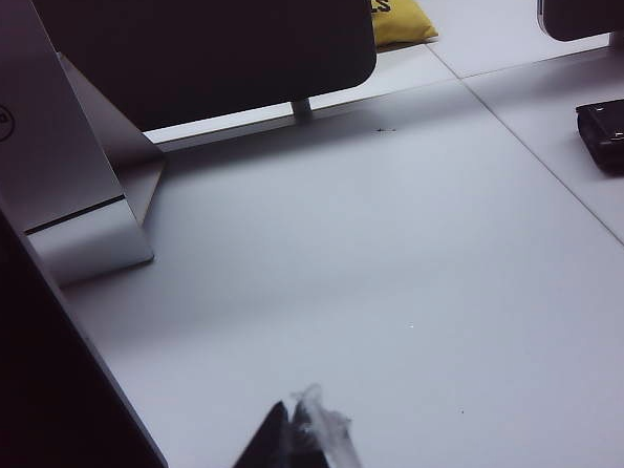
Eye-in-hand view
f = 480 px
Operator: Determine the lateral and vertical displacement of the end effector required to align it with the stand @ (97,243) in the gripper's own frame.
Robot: It's 18 centimetres to the left and 13 centimetres down.
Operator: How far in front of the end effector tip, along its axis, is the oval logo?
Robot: 23 centimetres in the pointing direction.
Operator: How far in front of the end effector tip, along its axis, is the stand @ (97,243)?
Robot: 24 centimetres in the pointing direction.
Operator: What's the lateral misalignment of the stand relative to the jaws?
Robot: About 18 centimetres to the left, I think.
